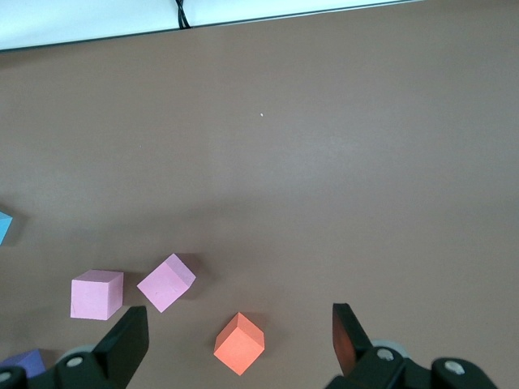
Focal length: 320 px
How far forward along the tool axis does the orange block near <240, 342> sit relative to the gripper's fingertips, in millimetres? 321 mm
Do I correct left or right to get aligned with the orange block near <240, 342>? Left
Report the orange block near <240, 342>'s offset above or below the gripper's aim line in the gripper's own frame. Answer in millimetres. Down: 217 mm
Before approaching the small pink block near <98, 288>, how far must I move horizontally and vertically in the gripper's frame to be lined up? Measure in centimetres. Left: 24.9 cm and down: 12.8 cm
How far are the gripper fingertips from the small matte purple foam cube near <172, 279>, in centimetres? 37.1 cm
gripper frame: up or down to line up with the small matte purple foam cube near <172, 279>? Down
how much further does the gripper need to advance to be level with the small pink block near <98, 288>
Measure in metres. 0.329 m
